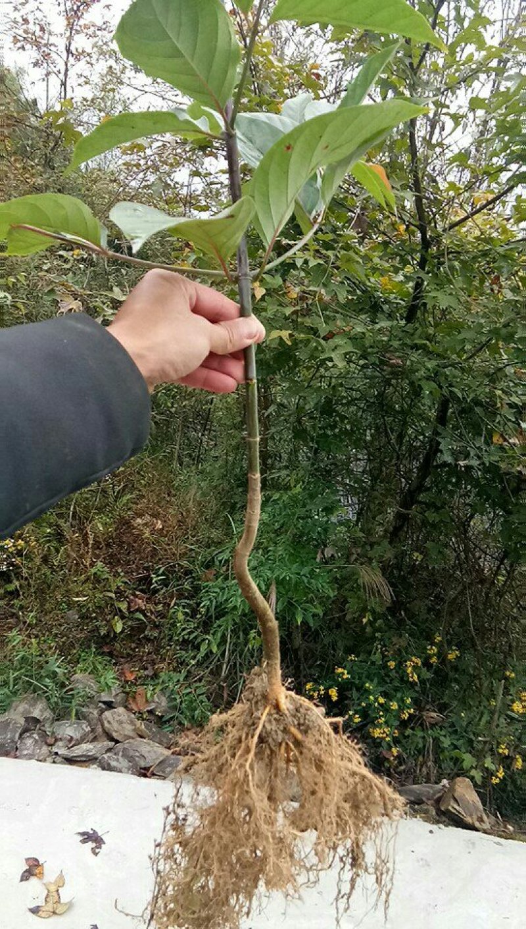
Estimate the camera's range to the large green leaf located at (317, 155). No need to be exact. I'd say 638 mm.
